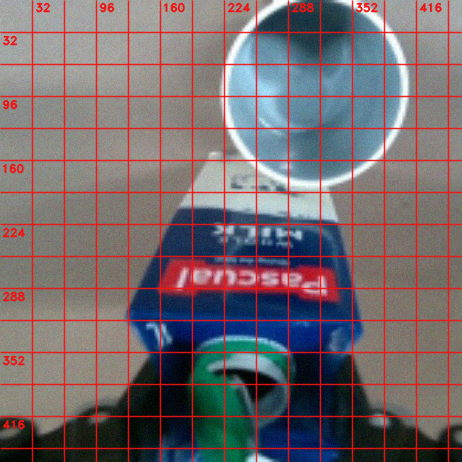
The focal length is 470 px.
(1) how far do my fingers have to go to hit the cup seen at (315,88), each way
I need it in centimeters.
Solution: 3.1 cm right, 12.8 cm up, 12.4 cm forward
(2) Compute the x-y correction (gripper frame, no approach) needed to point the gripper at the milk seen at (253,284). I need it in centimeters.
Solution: 0.2 cm right, 4.3 cm up
